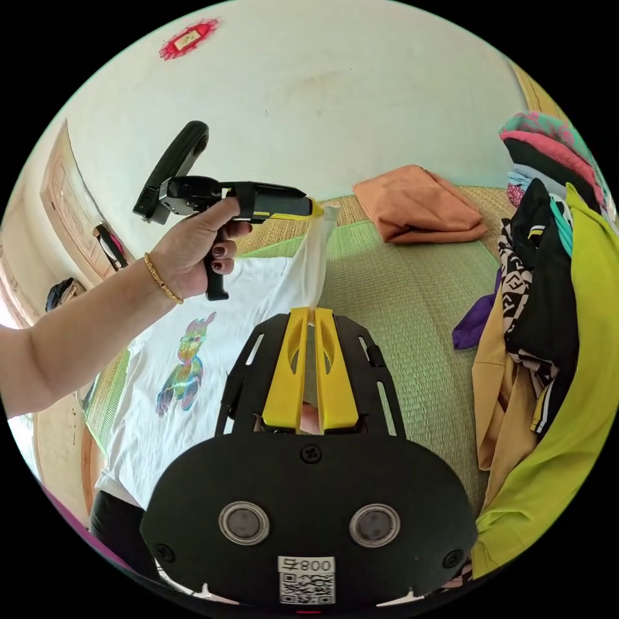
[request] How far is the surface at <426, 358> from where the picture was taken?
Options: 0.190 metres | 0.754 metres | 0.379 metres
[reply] 0.190 metres
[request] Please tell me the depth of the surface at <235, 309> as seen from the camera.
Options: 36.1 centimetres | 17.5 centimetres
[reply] 36.1 centimetres
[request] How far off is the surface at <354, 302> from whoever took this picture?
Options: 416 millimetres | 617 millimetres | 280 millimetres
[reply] 280 millimetres
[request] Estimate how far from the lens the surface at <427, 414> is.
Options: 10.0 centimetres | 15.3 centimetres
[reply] 15.3 centimetres
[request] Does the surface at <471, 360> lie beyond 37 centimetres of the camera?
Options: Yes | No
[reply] No
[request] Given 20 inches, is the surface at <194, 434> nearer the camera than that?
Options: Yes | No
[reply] Yes
